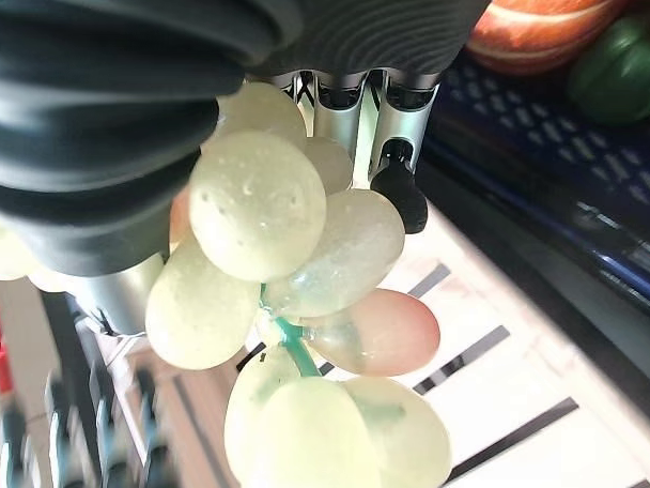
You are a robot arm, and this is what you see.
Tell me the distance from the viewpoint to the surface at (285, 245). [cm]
Roughly 8.1 centimeters.
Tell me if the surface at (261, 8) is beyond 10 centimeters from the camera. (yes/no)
No
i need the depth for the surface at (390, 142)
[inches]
About 5.1 inches from the camera.
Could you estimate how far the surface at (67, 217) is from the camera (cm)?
Depth: 5.6 centimeters.
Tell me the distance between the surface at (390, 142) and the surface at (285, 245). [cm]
Estimated: 7.0 centimeters.
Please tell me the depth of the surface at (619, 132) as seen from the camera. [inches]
I'd estimate 12.9 inches.
